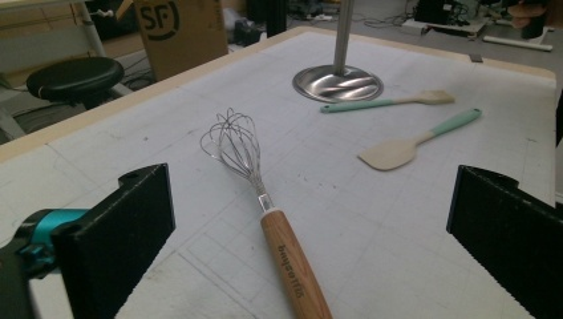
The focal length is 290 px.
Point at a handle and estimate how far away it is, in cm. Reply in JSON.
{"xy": [303, 291], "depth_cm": 19.1}
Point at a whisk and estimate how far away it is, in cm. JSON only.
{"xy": [229, 144], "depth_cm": 35.2}
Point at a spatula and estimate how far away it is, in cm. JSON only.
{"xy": [392, 153], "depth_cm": 33.3}
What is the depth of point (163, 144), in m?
0.353
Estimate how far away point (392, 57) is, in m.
0.573
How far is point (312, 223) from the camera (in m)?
0.257
